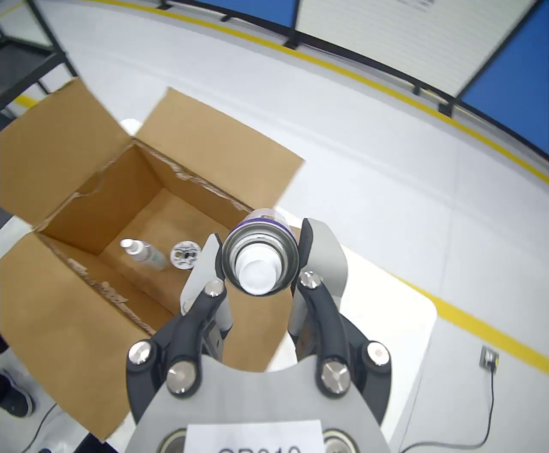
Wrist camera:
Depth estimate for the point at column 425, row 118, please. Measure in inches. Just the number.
65.4
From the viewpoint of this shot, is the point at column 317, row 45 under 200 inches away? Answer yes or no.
yes
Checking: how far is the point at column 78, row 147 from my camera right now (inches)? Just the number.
12.5
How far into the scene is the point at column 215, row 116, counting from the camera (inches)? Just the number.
14.7
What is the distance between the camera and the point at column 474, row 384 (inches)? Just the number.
35.3
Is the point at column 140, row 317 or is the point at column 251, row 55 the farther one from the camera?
point at column 251, row 55
